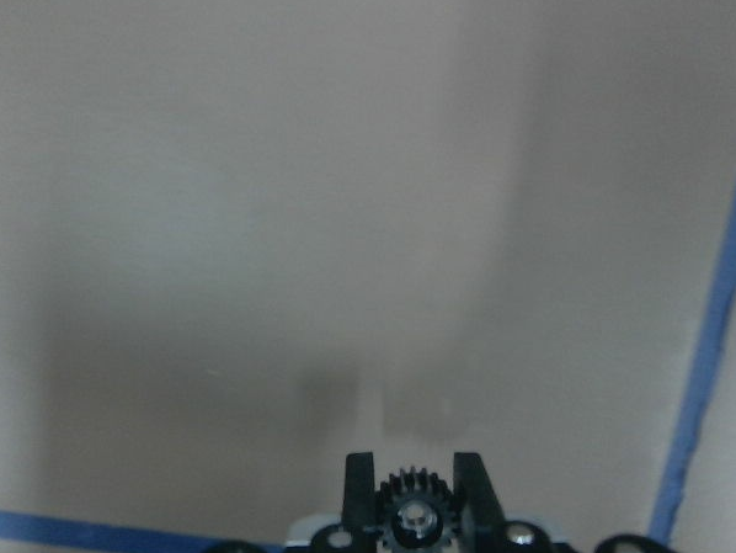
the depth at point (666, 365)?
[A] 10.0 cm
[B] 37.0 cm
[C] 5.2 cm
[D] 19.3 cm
D
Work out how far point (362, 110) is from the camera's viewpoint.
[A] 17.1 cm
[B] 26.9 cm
A
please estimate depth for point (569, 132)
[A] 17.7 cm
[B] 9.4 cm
A
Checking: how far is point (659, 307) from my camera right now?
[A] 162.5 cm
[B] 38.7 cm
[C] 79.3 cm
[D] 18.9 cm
D
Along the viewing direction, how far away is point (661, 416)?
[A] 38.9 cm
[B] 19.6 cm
B
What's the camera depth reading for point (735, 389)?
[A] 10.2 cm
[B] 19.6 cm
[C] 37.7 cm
B
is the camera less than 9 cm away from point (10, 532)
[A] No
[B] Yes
A
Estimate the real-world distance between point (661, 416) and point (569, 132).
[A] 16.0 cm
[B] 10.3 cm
B
